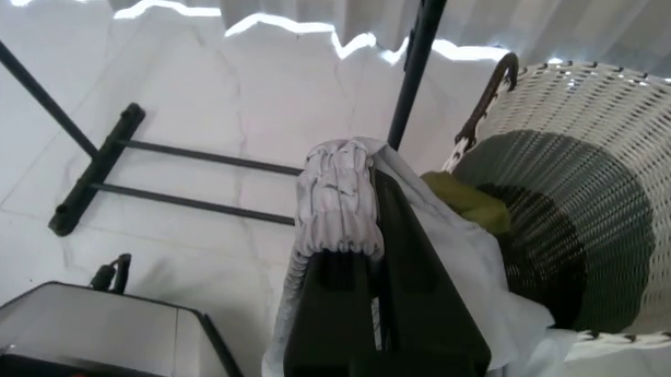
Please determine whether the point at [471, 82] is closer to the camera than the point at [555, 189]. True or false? False
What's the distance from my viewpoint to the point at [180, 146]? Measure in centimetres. 97.9 cm
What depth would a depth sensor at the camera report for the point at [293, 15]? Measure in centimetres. 120.4 cm
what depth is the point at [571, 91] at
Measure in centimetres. 55.8 cm
